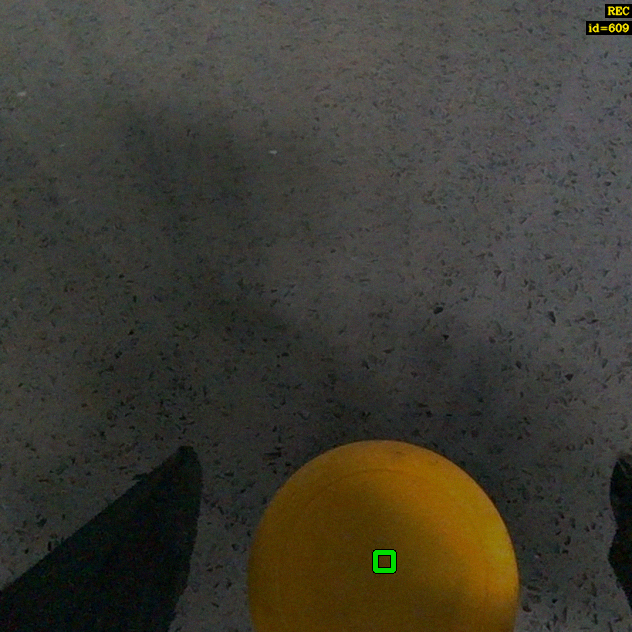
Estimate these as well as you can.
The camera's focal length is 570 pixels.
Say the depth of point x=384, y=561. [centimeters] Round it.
8 cm
